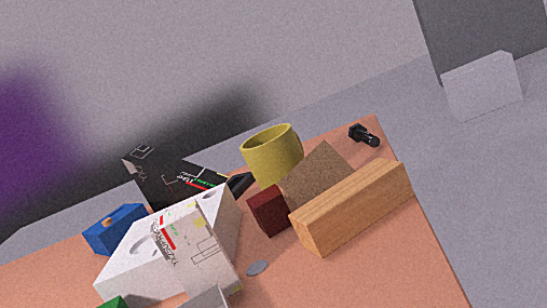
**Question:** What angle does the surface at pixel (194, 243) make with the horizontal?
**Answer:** about 90°

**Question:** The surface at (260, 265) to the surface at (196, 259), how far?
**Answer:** about 0.075 metres

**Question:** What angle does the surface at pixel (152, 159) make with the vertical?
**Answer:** about 49°

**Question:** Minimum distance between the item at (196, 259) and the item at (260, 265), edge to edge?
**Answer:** about 0.009 metres

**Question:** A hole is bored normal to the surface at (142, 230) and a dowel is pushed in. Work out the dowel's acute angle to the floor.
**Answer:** about 89°

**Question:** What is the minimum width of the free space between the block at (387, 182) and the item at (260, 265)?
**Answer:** about 0.041 metres

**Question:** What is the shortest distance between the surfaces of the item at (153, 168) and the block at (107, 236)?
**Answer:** about 0.027 metres

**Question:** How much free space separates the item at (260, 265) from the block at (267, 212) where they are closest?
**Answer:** about 0.044 metres

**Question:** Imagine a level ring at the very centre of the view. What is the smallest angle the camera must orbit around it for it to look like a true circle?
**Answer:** about 74°

